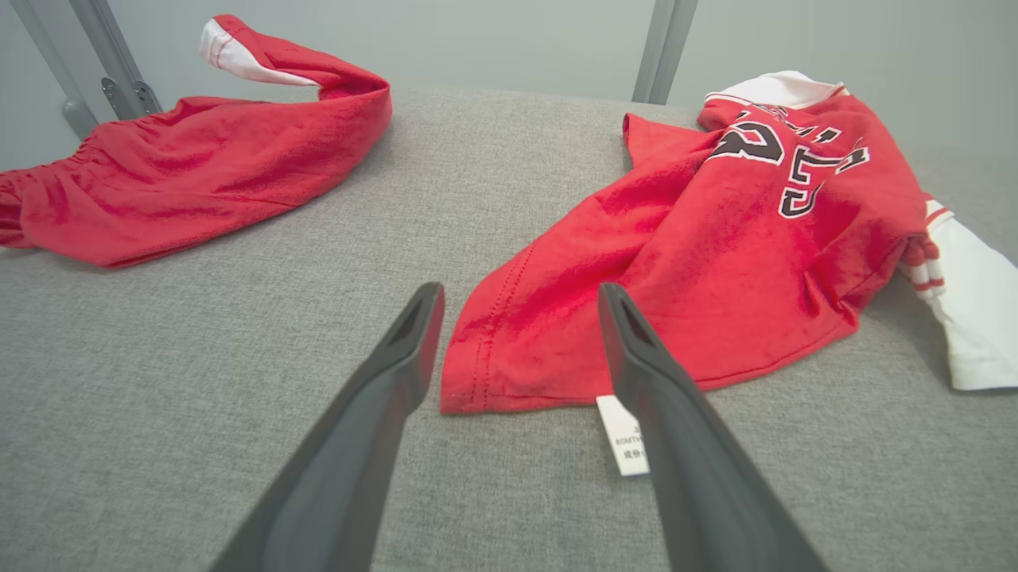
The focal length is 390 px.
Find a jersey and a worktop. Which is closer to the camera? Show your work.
Jersey: pixel (676, 263), depth ≈ 18.4 cm
Worktop: pixel (159, 358), depth ≈ 16.3 cm
Depths: 16.3 < 18.4
Closer to the camera: worktop
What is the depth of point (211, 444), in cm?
14.3
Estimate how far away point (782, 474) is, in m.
0.144
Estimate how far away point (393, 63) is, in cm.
69.7
